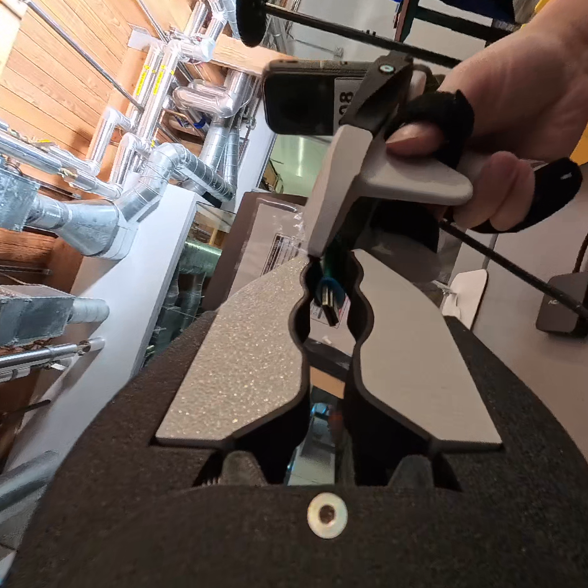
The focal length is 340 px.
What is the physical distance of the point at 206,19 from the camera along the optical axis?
3.057 meters

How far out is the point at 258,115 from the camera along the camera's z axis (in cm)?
430.8

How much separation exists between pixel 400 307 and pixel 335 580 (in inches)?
2.58

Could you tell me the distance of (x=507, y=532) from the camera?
4.6cm

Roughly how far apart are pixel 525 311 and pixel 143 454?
44.4 centimetres

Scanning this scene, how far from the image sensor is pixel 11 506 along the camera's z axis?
2.750 meters

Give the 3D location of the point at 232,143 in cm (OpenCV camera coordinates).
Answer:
(-65.5, -171.0, 382.7)

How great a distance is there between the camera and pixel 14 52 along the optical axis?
2.370 meters

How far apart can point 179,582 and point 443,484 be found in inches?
1.71

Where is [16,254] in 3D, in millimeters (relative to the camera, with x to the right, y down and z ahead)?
(-2162, -335, 2956)

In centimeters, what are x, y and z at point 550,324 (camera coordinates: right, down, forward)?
(25.8, 2.9, 30.9)

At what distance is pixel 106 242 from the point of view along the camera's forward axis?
111.41 inches

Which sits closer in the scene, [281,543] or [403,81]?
[281,543]

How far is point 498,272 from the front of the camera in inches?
19.14

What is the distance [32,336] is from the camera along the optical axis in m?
2.450

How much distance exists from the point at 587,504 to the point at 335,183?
110 mm

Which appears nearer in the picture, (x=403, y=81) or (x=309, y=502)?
(x=309, y=502)

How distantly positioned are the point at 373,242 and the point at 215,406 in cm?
12.5

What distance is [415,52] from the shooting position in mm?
1708

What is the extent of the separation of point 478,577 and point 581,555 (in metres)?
0.018
